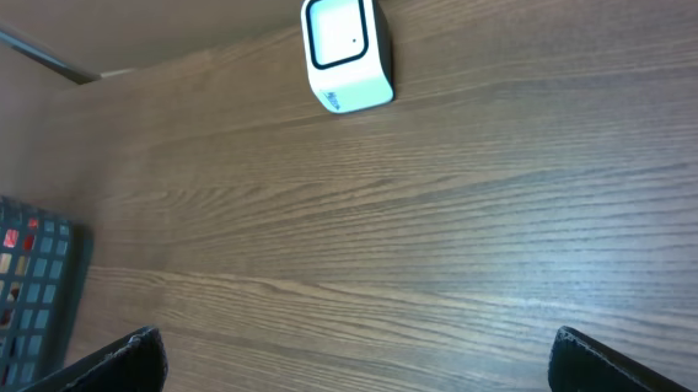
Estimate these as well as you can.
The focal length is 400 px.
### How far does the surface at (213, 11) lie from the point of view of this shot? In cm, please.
62.0 cm.

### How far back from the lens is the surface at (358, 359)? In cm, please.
40.2 cm.

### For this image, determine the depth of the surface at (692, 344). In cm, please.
28.8 cm.

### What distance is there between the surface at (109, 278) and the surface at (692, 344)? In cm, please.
71.5 cm.

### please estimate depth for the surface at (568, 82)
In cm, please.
38.7 cm.

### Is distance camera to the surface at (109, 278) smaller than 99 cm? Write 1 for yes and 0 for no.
1

